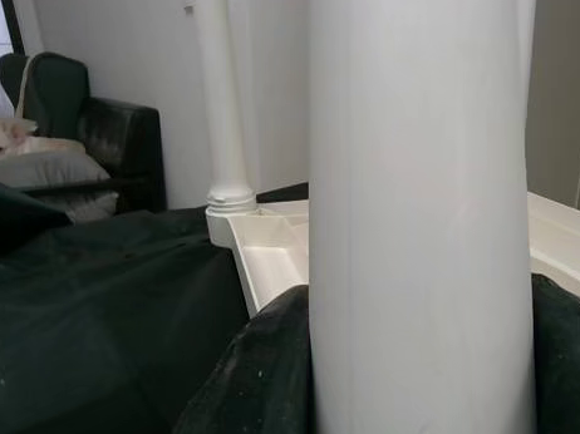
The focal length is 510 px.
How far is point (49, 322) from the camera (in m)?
0.338
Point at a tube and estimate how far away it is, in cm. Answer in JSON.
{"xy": [423, 260], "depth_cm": 6.8}
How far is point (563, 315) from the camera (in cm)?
7.1
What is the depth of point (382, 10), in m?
0.070
